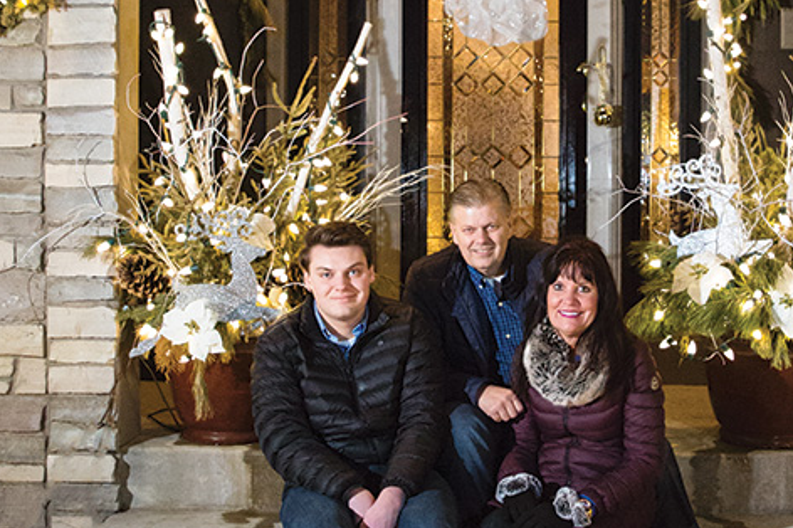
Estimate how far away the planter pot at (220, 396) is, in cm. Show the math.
Opposite edges: (241, 344), (241, 444)
Real size ≈ 27.9 cm
Size in the image = 444 - 344 = 100 px
Focal length ≈ 1230 px
Depth = focal length · real size / size in the image = 1230 · 27.9 / 100 = 343.2 cm
